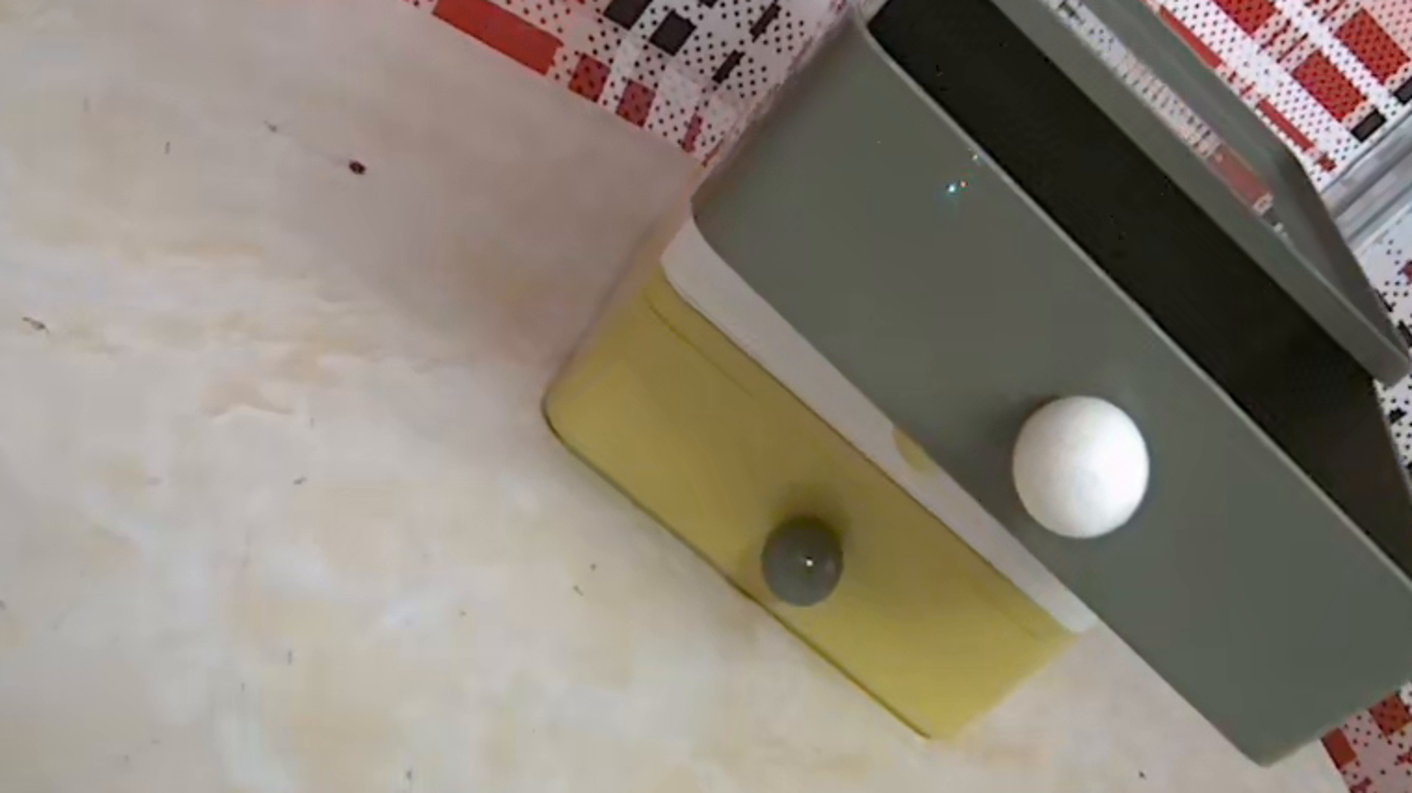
(1) Verify: width of the grey top drawer at (909, 260) > 20 millimetres?
Solution: yes
(2) Give the true size of the grey top drawer at (909, 260) along its longest axis. Give it in mm. Roughly is fine.
Solution: around 188 millimetres
(3) Say the depth of the grey top drawer at (909, 260). Give it in mm. Roughly is fine.
Solution: around 272 millimetres
(4) How much distance separates the camera from the mustard bottom drawer at (673, 415) (mm)? Roughly is fine.
Solution: around 431 millimetres
